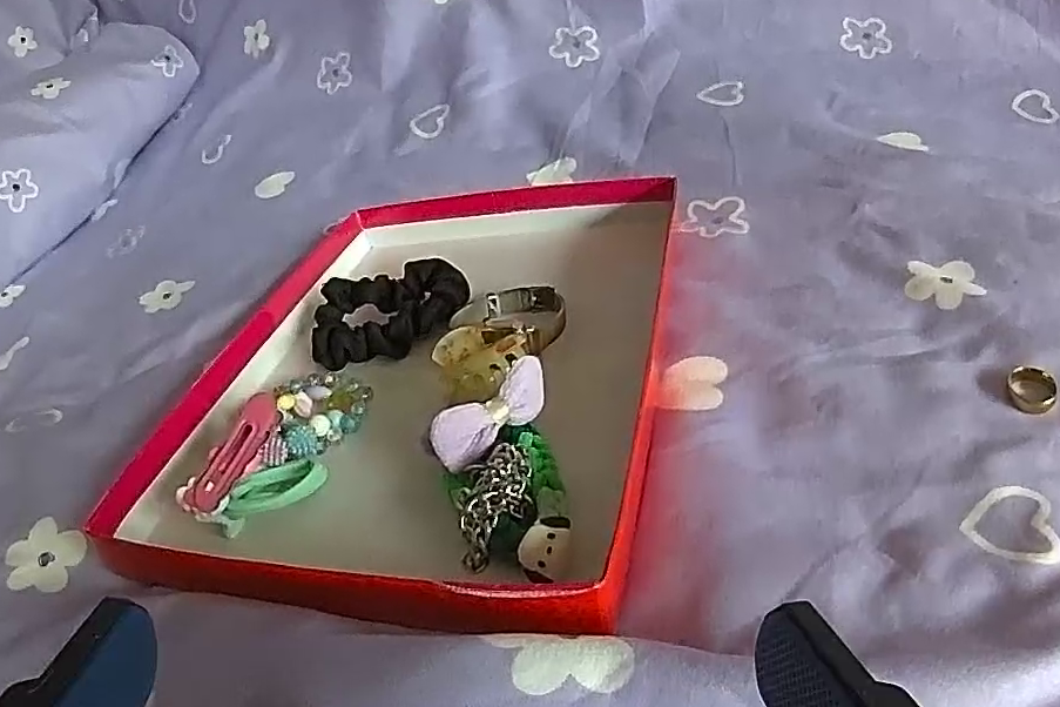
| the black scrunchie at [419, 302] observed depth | 0.381 meters |
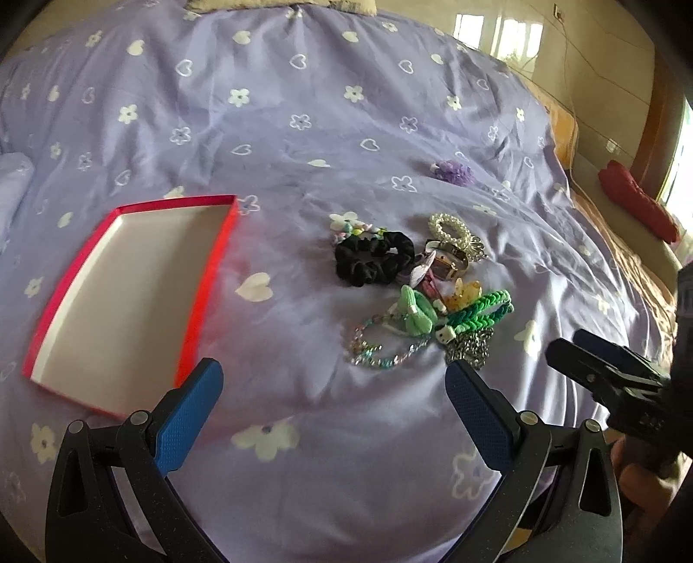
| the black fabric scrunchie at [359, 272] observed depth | 0.251 meters |
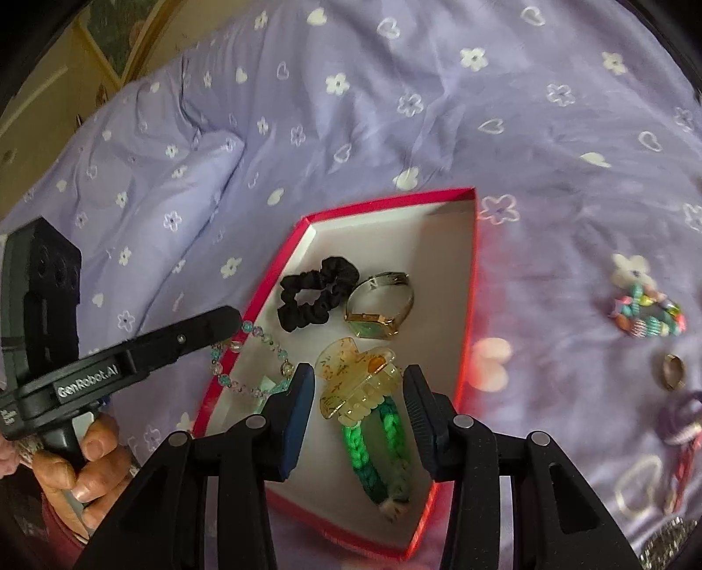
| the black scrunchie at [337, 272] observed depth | 0.250 meters |
